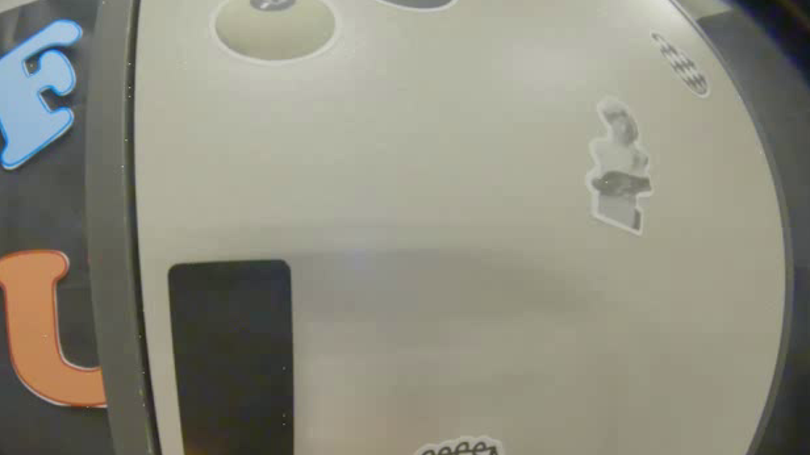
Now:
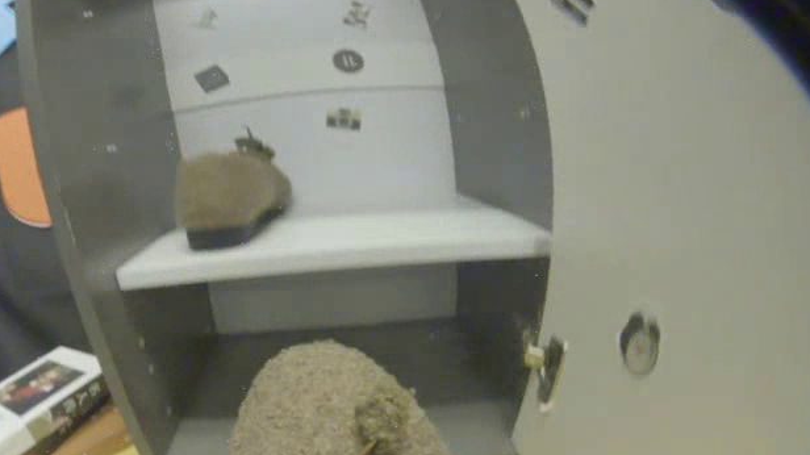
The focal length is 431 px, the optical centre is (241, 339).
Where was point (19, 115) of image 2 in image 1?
[49, 256]
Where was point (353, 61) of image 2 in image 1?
hidden
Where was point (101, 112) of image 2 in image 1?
hidden
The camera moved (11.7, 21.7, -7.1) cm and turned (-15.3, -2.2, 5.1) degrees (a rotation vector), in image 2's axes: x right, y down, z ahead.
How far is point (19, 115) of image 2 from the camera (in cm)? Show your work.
Same point in image 1: (49, 256)
Lens distortion: too large to triangulate
Depth ≈ 65.4 cm
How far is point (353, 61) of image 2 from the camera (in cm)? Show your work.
Same point in image 1: hidden, so can't triangulate
Depth ≈ 39.0 cm
